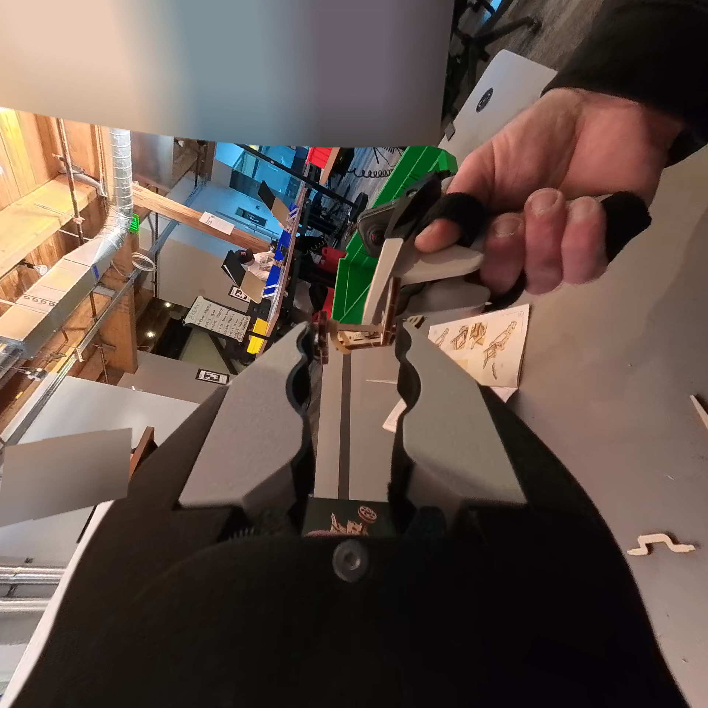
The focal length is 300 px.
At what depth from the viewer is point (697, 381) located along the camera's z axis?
0.182m

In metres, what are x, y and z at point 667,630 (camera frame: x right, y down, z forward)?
(0.173, 0.153, 0.164)

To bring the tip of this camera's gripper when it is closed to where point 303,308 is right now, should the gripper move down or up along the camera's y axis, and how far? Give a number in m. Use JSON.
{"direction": "up", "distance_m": 0.501}

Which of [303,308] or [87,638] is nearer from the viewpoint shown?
[87,638]

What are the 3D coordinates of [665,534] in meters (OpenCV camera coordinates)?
(0.180, 0.105, 0.172)

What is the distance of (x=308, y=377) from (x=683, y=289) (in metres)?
0.261

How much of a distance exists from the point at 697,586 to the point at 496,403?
0.195 meters

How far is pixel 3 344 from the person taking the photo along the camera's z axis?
8.556ft

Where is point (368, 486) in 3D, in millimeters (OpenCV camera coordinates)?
(24, 215, 484)

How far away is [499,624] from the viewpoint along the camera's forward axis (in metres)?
0.042

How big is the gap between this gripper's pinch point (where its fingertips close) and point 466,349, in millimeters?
257

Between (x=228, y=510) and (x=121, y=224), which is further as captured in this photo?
(x=121, y=224)

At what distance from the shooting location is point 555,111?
16.3cm

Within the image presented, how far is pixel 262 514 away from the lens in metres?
0.062

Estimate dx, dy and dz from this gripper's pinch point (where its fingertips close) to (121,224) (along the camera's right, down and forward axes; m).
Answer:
(-2.978, -1.637, 3.646)

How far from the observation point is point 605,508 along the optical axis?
0.204 metres

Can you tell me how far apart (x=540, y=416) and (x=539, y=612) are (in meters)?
0.260

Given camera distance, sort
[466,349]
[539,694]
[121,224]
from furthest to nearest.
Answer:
[121,224], [466,349], [539,694]

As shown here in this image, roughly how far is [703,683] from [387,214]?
34.5 cm

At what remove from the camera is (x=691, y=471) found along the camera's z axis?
0.174 meters

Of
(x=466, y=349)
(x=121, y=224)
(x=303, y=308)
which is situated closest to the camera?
(x=466, y=349)

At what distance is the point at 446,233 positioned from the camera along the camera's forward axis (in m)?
0.168

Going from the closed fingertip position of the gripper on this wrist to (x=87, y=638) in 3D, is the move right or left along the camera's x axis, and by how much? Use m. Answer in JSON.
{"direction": "left", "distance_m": 0.040}

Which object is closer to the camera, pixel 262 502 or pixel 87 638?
pixel 87 638

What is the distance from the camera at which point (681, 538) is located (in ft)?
0.555

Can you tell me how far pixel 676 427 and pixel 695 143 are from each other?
16.2 cm

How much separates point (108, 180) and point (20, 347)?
7.115ft
